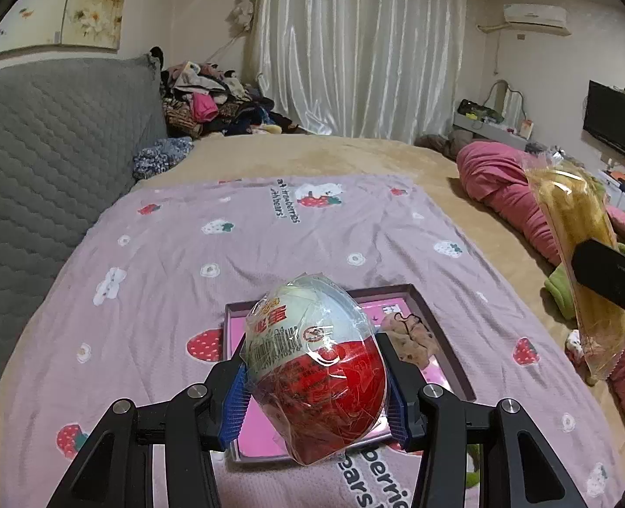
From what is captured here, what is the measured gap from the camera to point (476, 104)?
242.5 cm

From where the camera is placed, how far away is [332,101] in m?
2.174

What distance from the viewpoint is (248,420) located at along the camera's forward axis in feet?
0.879

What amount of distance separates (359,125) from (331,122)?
334 mm

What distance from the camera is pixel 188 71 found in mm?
1363

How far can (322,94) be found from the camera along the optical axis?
2113 mm

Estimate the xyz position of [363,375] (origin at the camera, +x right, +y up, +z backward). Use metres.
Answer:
(0.016, -0.038, -0.077)

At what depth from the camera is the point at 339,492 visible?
0.203m

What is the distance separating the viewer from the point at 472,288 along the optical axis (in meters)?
0.465

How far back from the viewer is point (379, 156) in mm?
1182

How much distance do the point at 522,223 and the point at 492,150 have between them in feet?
0.926

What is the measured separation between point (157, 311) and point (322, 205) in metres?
0.469

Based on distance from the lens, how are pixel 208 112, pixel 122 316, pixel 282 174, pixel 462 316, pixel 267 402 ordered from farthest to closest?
1. pixel 208 112
2. pixel 282 174
3. pixel 462 316
4. pixel 122 316
5. pixel 267 402

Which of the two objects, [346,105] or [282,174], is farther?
[346,105]

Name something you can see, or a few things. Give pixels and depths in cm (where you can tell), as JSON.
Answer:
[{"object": "brown scrunchie", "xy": [410, 337], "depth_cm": 32.8}, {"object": "packet", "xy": [571, 210]}, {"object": "purple blanket", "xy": [279, 241], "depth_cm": 54.4}, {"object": "shallow pink tray", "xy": [442, 345], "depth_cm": 34.7}, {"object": "pink duvet", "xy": [506, 188], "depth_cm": 70.4}]

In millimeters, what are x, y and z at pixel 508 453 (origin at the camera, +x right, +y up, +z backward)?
(50, -50, -40)

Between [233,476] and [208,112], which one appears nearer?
[233,476]

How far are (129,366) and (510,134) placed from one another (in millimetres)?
2985
